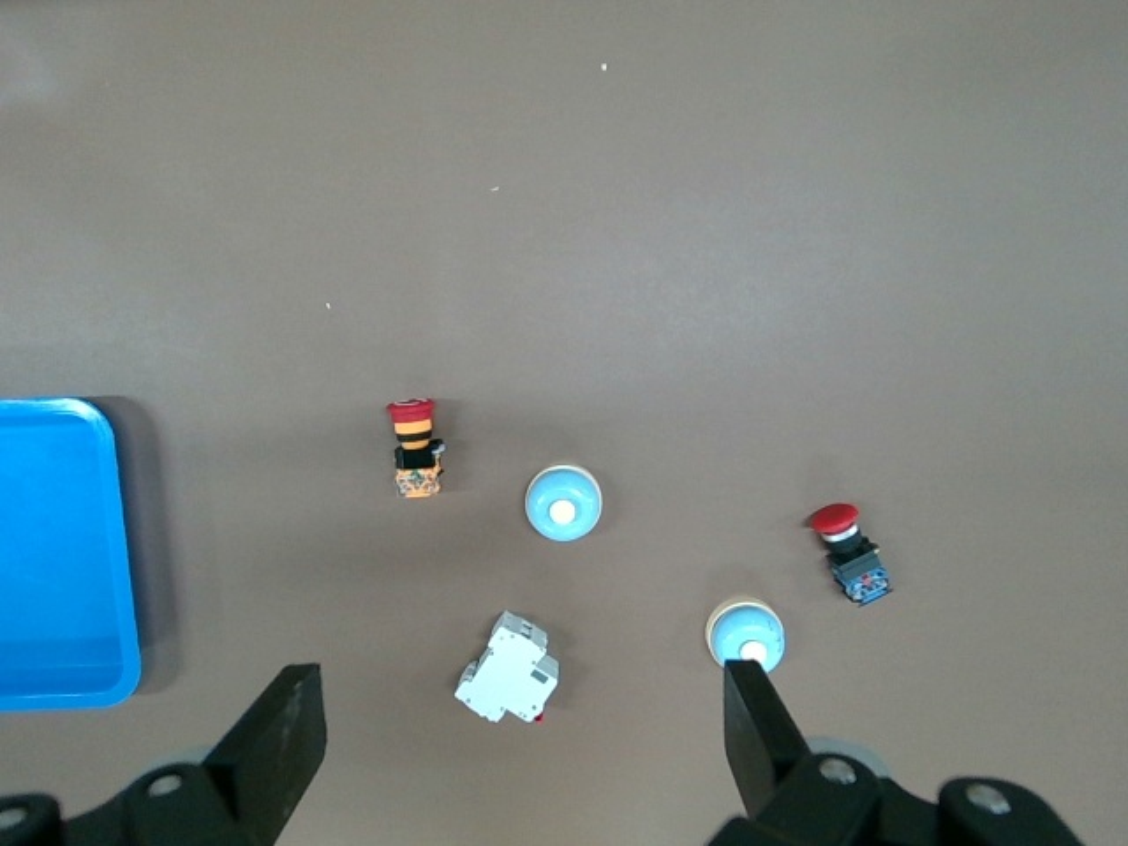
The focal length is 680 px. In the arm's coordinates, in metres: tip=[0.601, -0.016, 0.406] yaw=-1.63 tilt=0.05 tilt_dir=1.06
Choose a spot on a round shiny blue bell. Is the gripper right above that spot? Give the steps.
Round shiny blue bell: at (561, 497)
Where the gripper would land: (571, 450)
Gap right in the image: about -0.007 m
Gap up in the image: about -0.034 m
Image right, in the arm's axes = (cos(yaw), sin(yaw)) = (cos(-1.63), sin(-1.63)) = (-0.059, -0.998)
Image up, in the arm's axes = (-sin(yaw), cos(yaw)) = (0.998, -0.059)
Move = gap right * image right + gap up * image up = -0.007 * (-0.059, -0.998) + (-0.034) * (0.998, -0.059) = (-0.034, 0.009) m
New position = tip + move = (0.601, -0.016) + (-0.034, 0.009) = (0.567, -0.007) m
Length of the move = sqrt((-0.034)^2 + 0.009^2) = 0.035 m
Lined up (within 0.02 m)? 0.035 >= 0.02, so no
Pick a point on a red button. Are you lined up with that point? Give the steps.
Red button: at (836, 519)
Where the gripper would land: (571, 450)
Gap right in the image: about 0.215 m
Gap up in the image: about -0.054 m
Image right, in the arm's axes = (cos(yaw), sin(yaw)) = (cos(-1.63), sin(-1.63)) = (-0.059, -0.998)
Image up, in the arm's axes = (-sin(yaw), cos(yaw)) = (0.998, -0.059)
Move = gap right * image right + gap up * image up = 0.215 * (-0.059, -0.998) + (-0.054) * (0.998, -0.059) = (-0.067, -0.211) m
New position = tip + move = (0.601, -0.016) + (-0.067, -0.211) = (0.534, -0.227) m
Length of the move = sqrt((-0.067)^2 + (-0.211)^2) = 0.221 m
Lined up (within 0.02 m)? 0.221 >= 0.02, so no
